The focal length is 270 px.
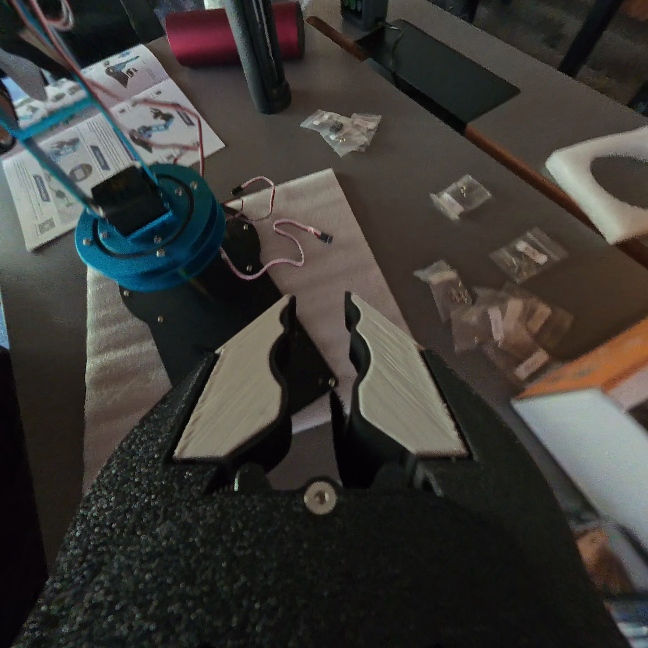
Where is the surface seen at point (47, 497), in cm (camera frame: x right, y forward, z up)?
(-24.0, 23.6, -15.1)

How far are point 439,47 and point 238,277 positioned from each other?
472mm

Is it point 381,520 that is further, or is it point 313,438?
point 313,438

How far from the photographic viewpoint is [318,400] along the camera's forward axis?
0.240 metres

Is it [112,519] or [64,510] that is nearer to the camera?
[112,519]

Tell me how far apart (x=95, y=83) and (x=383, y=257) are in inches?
22.49

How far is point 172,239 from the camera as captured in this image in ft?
0.726

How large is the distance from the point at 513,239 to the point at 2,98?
0.514 metres

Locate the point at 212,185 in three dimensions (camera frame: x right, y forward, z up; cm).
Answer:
(-14.6, 35.5, 18.0)

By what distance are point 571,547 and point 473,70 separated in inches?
21.50

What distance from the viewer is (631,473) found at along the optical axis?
0.154m

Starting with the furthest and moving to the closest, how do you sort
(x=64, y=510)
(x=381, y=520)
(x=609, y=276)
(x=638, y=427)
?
(x=609, y=276), (x=64, y=510), (x=638, y=427), (x=381, y=520)

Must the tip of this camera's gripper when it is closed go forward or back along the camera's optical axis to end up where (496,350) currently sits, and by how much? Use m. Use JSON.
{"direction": "forward", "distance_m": 0.089}

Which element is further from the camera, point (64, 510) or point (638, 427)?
point (64, 510)

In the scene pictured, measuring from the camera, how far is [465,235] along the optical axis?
29.0 cm

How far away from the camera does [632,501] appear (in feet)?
0.534

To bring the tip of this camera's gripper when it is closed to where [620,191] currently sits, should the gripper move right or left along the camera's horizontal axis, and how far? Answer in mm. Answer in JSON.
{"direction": "right", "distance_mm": 317}

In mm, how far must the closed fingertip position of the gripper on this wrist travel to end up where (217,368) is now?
79

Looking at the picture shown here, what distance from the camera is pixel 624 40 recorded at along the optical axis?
1.427 metres

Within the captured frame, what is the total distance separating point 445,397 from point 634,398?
0.151m

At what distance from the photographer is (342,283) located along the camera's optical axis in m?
0.280

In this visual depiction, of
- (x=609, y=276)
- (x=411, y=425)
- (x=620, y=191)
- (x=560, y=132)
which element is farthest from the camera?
(x=560, y=132)

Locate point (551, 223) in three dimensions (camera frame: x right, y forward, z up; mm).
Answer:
(238, 285, 105)

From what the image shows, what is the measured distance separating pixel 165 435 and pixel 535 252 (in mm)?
342

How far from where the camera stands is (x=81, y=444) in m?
0.251

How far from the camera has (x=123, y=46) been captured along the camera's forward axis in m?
1.094

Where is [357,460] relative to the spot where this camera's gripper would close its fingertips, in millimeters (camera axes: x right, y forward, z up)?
(28, 69, -126)
